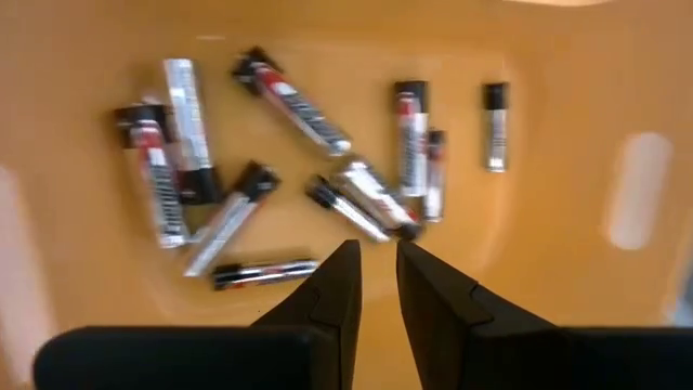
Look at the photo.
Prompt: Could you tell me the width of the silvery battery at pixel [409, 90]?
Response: about 1.3 cm

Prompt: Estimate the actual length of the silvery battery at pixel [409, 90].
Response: about 5.1 cm

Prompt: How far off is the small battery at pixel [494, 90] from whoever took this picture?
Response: about 17.0 cm

